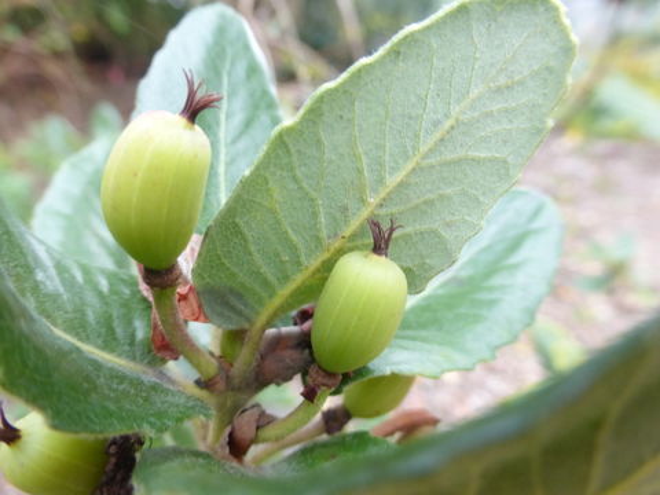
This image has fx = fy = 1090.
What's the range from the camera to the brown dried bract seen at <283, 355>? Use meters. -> Around 0.122 meters.
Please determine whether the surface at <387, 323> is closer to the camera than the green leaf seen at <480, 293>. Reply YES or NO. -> YES.
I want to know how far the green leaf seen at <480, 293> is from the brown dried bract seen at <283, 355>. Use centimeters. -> Around 3.2 centimeters.
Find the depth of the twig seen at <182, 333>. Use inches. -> Around 4.5 inches.
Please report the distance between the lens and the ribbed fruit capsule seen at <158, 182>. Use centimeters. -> Around 10.3 centimeters.
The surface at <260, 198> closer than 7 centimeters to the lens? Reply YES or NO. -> NO.
